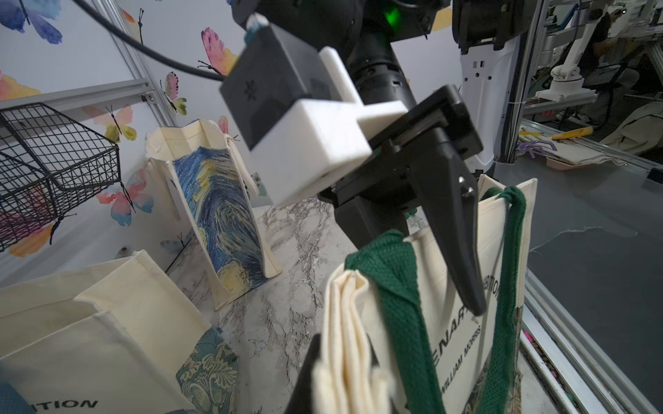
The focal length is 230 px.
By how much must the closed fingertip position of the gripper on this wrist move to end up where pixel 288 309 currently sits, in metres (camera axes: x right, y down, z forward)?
(-0.089, 0.128, 0.355)

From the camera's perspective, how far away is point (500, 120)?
0.415m

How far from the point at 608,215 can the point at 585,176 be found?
0.173 metres

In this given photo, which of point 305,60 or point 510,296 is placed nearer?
point 305,60

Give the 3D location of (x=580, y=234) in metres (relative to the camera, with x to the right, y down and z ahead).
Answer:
(0.496, 0.045, 0.468)

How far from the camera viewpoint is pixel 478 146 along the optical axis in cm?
12.8

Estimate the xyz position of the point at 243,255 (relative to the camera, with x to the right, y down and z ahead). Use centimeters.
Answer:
(-20.1, 9.3, 51.4)

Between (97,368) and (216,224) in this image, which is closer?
(97,368)

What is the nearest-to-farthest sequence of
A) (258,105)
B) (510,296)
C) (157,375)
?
(258,105) < (510,296) < (157,375)

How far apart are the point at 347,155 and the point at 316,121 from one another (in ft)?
0.043

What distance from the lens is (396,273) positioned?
0.091 meters

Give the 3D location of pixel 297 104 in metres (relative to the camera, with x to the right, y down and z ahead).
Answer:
(-0.010, -0.028, 0.065)

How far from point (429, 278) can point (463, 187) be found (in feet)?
0.143

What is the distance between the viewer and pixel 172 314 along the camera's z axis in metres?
0.273

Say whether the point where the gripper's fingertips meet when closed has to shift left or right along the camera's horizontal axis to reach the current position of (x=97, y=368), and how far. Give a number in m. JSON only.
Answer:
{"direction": "left", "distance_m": 0.210}

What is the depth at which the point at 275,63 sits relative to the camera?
66mm

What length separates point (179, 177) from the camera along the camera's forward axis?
35.1cm

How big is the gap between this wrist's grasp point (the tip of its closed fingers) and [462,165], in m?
0.096

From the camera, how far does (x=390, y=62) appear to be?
0.155m

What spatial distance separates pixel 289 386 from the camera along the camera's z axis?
0.345 meters

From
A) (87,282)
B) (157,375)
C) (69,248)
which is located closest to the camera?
(157,375)

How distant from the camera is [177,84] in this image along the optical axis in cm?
66.4

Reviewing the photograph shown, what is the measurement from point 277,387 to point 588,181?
2.757ft

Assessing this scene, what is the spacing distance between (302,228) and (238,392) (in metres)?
0.370

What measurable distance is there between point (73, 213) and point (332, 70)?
62.9cm

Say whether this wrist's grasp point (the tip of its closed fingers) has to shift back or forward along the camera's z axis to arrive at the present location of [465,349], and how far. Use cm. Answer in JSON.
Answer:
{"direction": "forward", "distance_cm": 5.5}

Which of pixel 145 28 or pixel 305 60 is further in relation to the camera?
pixel 145 28
